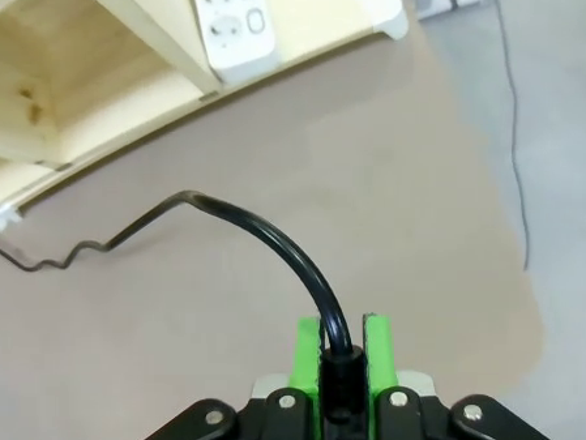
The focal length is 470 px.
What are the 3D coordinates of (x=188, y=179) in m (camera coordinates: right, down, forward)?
(-0.121, -0.046, 0.536)

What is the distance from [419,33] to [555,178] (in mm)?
1058

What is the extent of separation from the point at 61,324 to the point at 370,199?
16.53 inches

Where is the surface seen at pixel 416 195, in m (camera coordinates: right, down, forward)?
(0.132, -0.027, 0.494)

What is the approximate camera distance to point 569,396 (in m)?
1.269

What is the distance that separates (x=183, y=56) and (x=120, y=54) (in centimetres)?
15.5

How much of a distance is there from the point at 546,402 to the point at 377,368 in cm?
150.8

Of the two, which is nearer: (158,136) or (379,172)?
(379,172)

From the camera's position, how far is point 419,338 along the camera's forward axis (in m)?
0.485

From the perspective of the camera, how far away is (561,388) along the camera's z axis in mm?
1276

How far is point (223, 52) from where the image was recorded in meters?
0.440

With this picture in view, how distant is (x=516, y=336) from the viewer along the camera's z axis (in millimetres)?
466

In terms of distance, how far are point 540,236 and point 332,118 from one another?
1.090 m

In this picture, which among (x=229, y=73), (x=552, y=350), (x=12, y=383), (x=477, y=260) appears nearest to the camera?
(x=229, y=73)

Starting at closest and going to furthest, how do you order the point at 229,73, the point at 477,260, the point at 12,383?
the point at 229,73 < the point at 477,260 < the point at 12,383

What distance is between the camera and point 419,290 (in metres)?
0.488

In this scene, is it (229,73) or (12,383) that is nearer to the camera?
(229,73)

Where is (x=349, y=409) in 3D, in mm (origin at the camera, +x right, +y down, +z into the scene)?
(15, 52, 123)

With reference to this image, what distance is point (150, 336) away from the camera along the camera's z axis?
53.6 cm

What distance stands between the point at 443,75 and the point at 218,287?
1.142 ft

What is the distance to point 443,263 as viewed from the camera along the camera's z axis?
48.6 cm

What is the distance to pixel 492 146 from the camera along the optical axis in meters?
1.356

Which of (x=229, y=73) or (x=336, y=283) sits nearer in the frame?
(x=229, y=73)
